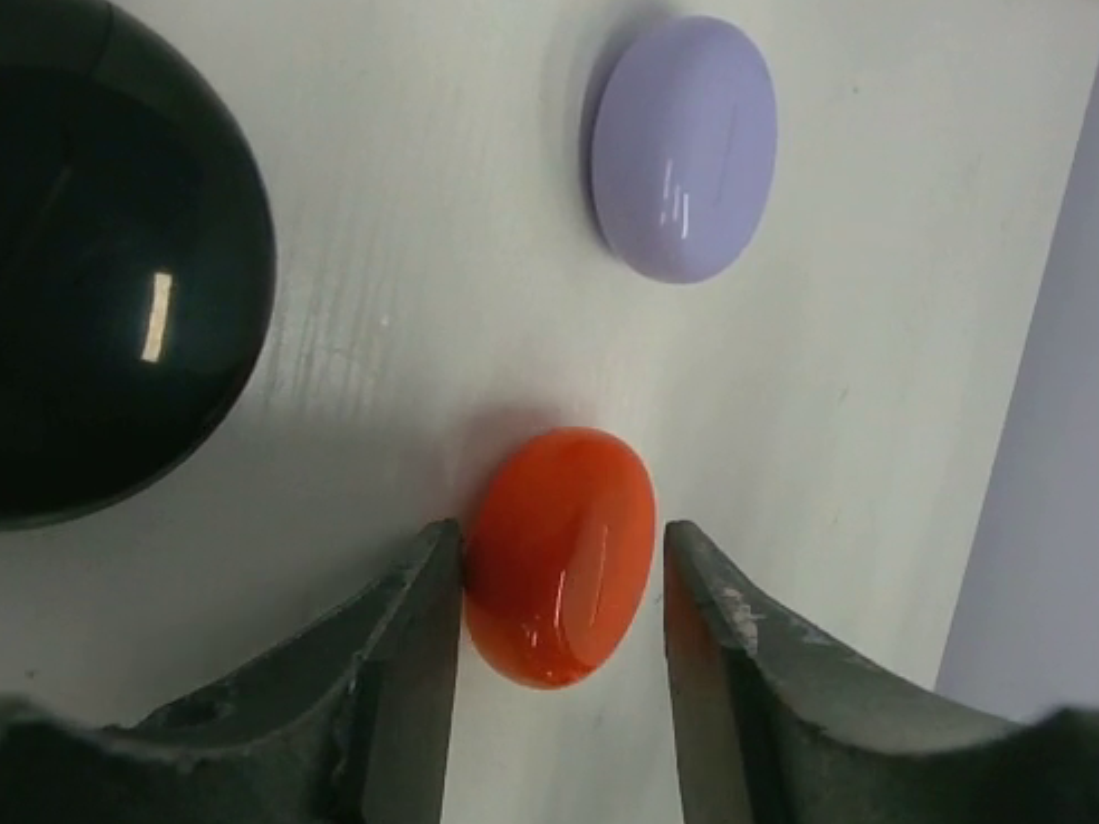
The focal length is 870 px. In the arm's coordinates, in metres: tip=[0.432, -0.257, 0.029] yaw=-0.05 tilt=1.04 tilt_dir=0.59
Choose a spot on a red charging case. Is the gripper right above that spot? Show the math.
Red charging case: pixel (561, 586)
Going straight down, the gripper lands at: (561, 537)
Offset right in the image ≈ -0.006 m
Offset up in the image ≈ -0.006 m
Image right, in the arm's axes = (cos(yaw), sin(yaw)) = (cos(-0.05), sin(-0.05)) = (0.999, -0.050)
Image up, in the arm's axes = (-sin(yaw), cos(yaw)) = (0.050, 0.999)
Move = offset right × image right + offset up × image up = -0.006 × (0.999, -0.050) + (-0.006) × (0.050, 0.999) = (-0.006, -0.006) m
Target = tip + move = (0.432, -0.257) + (-0.006, -0.006) = (0.426, -0.263) m
Length of the move = √((-0.006)² + (-0.006)²) = 0.008 m
Lined up (within 0.02 m)? 0.008 < 0.02, so yes
